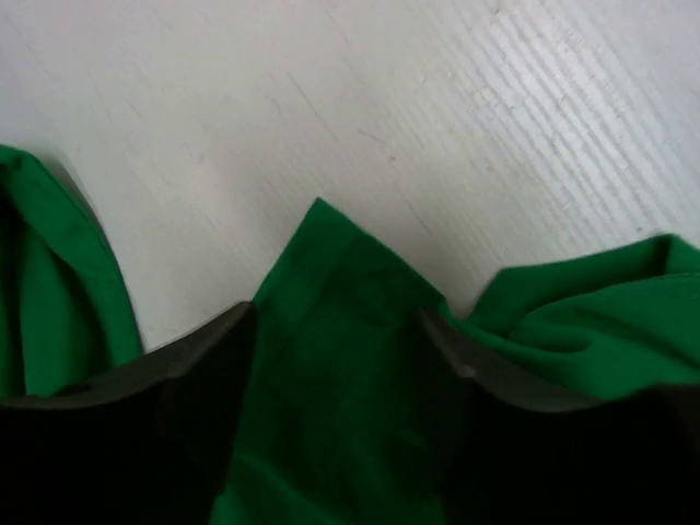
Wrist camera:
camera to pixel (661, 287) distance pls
12.5 centimeters
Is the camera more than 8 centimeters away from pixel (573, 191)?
yep
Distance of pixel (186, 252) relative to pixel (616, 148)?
15.8 centimeters
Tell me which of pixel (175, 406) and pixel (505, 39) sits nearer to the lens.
pixel (175, 406)
